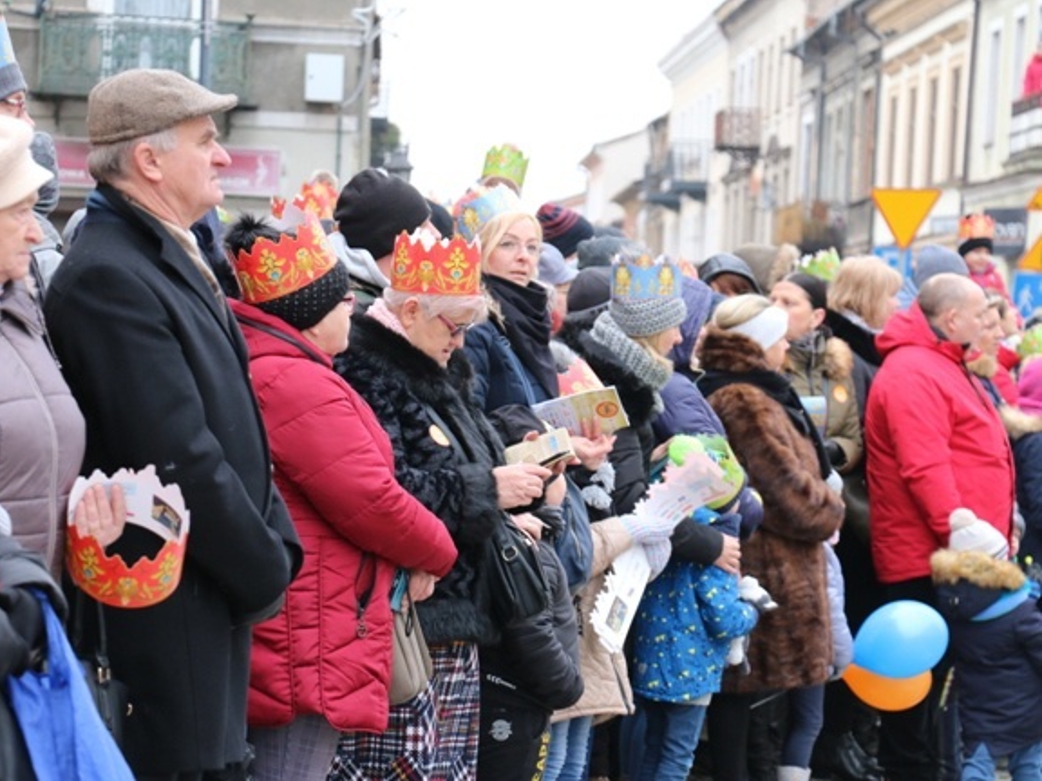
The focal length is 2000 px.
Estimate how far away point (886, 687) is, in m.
8.391
